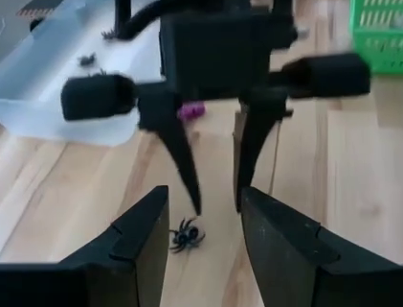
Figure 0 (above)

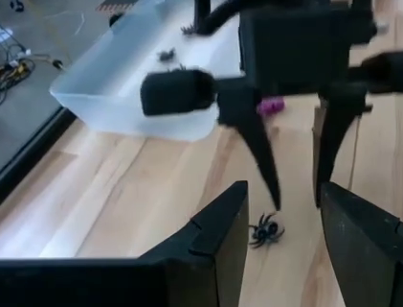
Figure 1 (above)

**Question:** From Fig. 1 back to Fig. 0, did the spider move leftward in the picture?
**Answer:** yes

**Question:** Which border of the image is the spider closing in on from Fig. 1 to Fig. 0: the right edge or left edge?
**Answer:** left edge

